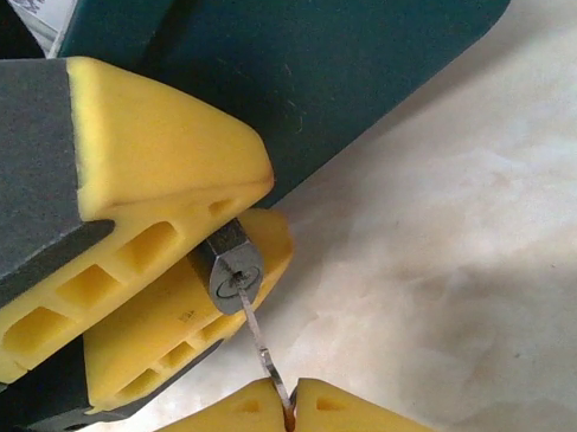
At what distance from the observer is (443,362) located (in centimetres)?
11.2

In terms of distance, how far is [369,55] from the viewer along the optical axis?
0.346ft

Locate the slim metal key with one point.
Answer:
(260, 345)

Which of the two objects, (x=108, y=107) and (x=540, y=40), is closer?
(x=108, y=107)

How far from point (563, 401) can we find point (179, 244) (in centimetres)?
8.2

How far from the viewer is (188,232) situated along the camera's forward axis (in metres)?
0.085

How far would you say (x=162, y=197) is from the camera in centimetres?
7.4

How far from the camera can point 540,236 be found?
0.353 ft

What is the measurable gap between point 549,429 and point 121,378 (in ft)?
0.300

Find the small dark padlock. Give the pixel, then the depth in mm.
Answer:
(228, 265), 96 mm

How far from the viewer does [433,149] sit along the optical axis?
0.139m

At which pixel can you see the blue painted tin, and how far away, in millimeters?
[354,49], 104 millimeters

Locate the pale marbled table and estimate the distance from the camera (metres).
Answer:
(520, 238), 0.111 metres

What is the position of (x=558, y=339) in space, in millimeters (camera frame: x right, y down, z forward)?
(57, 26, 97)

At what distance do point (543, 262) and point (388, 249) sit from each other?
4.2 centimetres

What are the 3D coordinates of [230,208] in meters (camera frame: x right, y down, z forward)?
(-0.011, -0.001, 0.089)

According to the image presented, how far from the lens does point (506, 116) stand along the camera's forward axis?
0.126 meters

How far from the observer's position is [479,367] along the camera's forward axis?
106 mm

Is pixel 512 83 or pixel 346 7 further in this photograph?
pixel 512 83

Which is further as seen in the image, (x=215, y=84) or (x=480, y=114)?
(x=480, y=114)

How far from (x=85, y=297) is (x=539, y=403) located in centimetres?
9.1
